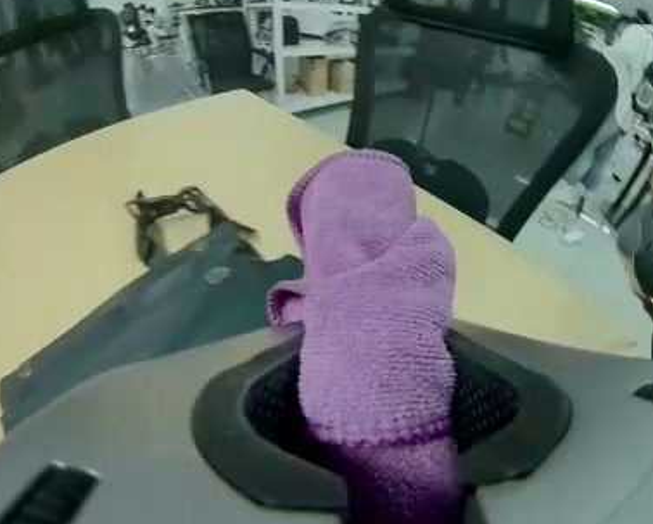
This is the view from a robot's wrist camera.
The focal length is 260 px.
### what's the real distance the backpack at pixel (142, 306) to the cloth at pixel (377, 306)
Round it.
Approx. 21cm

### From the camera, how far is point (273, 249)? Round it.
Approx. 31cm

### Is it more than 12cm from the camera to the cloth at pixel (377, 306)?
Nope

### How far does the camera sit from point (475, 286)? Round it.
Approx. 26cm

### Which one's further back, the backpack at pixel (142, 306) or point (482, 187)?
Point (482, 187)

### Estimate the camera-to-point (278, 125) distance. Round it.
Approx. 51cm

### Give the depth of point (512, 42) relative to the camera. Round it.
Approx. 25cm

